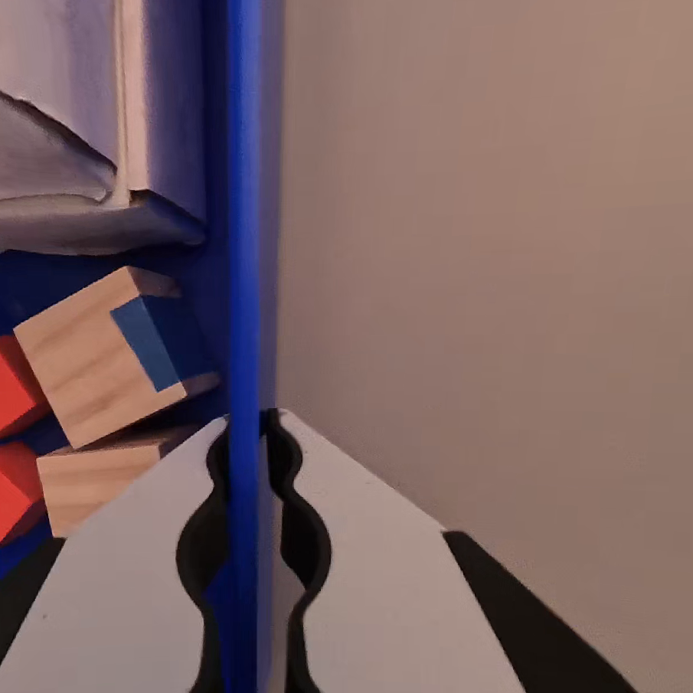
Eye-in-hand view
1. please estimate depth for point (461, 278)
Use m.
I'd say 0.203 metres.
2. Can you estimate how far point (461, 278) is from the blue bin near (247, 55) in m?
0.107 metres
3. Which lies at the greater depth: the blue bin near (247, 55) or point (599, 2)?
Point (599, 2).
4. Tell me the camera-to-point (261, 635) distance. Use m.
Roughly 0.138 metres from the viewpoint.
